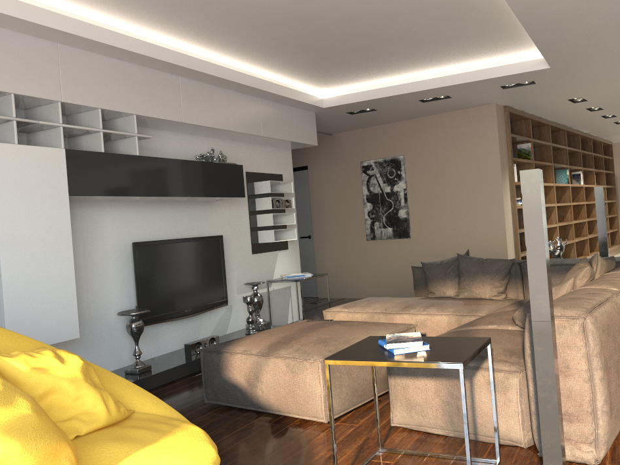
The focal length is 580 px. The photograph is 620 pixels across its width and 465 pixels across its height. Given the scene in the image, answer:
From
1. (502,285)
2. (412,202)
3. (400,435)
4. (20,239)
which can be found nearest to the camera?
(400,435)

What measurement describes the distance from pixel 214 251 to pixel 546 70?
12.3 feet

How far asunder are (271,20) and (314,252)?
204 inches

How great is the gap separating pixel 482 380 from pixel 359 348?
65 centimetres

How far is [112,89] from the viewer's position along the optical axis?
4.49 metres

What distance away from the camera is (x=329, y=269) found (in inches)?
354

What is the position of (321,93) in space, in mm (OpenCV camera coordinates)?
(145, -1649, 6869)

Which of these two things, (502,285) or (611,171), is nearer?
(502,285)

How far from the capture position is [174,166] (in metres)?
4.98

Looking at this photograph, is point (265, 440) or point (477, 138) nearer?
point (265, 440)

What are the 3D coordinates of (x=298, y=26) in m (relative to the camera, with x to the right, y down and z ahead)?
(-0.09, -1.61, 4.53)

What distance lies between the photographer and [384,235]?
8.26 metres

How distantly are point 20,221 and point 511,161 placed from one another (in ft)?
18.6

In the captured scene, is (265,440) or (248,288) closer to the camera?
(265,440)

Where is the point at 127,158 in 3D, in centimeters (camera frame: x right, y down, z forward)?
(-137, -56, 457)

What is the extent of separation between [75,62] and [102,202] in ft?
3.66

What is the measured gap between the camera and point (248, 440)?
320cm

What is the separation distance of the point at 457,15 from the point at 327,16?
1.04 meters

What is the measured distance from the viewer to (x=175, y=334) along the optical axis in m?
5.40

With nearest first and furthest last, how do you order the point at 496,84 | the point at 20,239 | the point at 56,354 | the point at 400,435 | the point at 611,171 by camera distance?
1. the point at 56,354
2. the point at 400,435
3. the point at 20,239
4. the point at 496,84
5. the point at 611,171

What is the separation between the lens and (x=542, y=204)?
2128 mm

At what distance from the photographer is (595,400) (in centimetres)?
236

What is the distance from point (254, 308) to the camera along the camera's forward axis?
19.3ft
